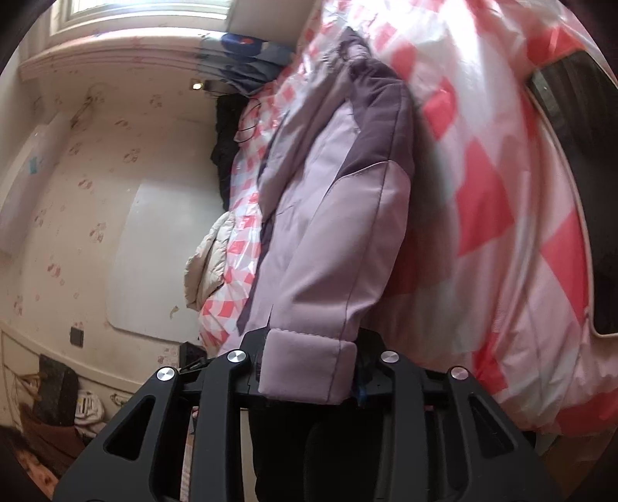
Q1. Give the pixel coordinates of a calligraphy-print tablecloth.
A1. I can't tell, because I don't see any calligraphy-print tablecloth.

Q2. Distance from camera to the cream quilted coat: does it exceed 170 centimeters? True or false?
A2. False

